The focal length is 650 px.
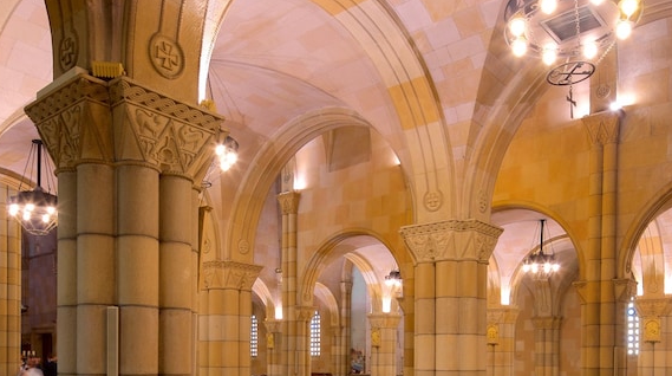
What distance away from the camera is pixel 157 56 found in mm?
4744

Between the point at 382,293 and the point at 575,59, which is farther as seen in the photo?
the point at 382,293

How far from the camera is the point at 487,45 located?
8.60m

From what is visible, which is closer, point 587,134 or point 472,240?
point 472,240

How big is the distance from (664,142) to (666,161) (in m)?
0.42

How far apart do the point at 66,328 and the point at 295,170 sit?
17.4 metres

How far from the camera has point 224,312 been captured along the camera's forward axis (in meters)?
13.2

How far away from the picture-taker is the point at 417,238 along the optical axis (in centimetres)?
938

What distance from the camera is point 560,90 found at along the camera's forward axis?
1532 cm

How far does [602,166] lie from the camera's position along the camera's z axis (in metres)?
14.6

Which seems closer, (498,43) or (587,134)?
(498,43)

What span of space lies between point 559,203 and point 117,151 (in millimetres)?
12674

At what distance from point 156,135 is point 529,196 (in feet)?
41.8

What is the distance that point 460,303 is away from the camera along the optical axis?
892 cm

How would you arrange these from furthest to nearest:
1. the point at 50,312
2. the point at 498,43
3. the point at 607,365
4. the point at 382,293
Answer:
1. the point at 50,312
2. the point at 382,293
3. the point at 607,365
4. the point at 498,43

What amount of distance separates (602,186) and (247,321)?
8.39 meters

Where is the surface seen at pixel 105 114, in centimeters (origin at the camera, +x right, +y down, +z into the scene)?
(-159, -50, 451)

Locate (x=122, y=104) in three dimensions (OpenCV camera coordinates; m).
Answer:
(-1.46, -0.56, 4.46)

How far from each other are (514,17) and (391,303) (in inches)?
814

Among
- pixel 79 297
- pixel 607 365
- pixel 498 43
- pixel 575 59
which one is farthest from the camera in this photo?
pixel 607 365

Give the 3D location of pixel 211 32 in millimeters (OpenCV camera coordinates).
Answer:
(-1044, -1294, 5555)

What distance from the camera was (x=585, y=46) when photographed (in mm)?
5941

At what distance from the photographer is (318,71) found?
10.3 metres
